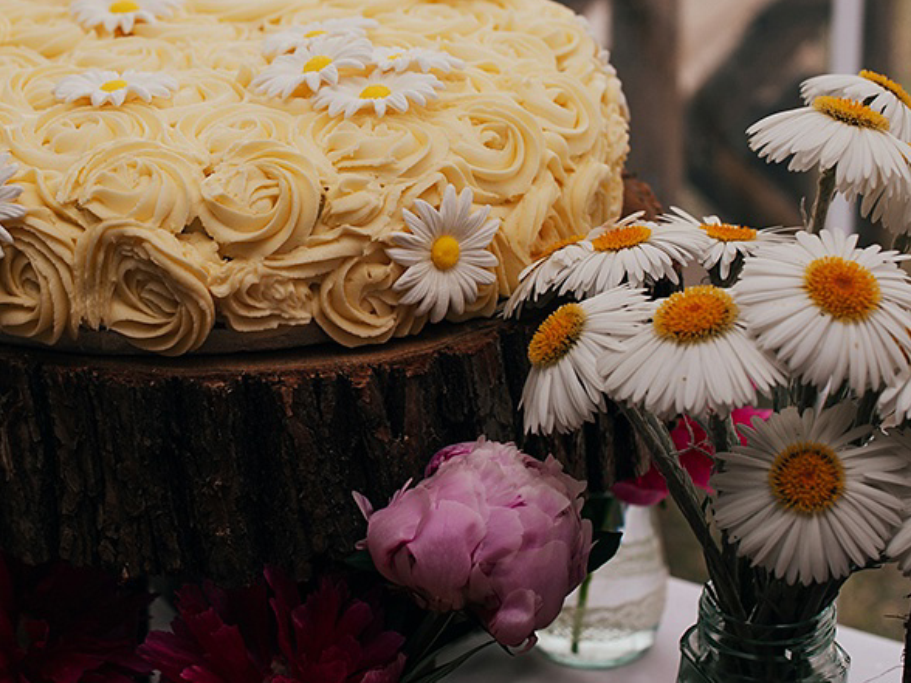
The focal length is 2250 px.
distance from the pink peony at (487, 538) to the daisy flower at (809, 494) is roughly 13.5 cm
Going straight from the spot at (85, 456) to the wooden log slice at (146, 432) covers 3.2 cm.
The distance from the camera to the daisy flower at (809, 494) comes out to 87.0 cm.
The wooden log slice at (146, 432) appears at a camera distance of 96.0 cm.
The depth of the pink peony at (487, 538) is 93.0 cm.
